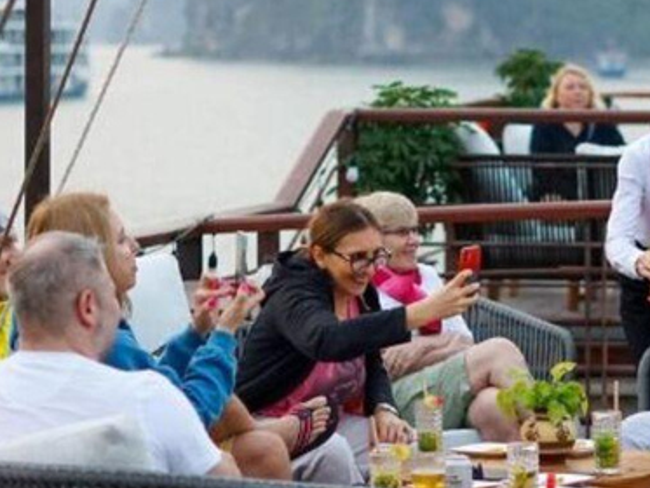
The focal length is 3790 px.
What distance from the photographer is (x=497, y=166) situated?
692 inches

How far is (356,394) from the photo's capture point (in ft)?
30.4

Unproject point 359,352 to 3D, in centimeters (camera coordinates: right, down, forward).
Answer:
(8, 25, 886)

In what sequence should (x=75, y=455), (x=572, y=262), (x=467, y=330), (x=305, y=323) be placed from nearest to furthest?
(x=75, y=455) < (x=305, y=323) < (x=467, y=330) < (x=572, y=262)

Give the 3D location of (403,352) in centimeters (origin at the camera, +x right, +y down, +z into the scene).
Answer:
(21, 29, 1014)

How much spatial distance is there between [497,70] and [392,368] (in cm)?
1452

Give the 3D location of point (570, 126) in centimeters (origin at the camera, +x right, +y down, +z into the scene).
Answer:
(128, -61, 1969)

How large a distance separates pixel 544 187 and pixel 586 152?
51 cm

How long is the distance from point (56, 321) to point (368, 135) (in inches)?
450

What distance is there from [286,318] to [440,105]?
30.0 feet

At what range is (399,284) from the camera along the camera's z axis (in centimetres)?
1023

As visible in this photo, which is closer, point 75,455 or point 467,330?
point 75,455

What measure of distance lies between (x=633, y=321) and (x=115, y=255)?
3.67 m

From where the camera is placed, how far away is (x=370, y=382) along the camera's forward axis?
9.29 meters

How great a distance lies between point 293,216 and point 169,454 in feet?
19.0

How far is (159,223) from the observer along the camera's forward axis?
11413 mm

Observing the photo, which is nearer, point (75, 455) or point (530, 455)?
point (75, 455)

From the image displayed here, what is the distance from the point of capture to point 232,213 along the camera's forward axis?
12.0 meters

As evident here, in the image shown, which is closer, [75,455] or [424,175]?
[75,455]

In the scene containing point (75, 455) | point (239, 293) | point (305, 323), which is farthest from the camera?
point (305, 323)

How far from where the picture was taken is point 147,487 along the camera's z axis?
5641 millimetres

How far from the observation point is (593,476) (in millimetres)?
8362

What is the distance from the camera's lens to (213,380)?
24.0 ft
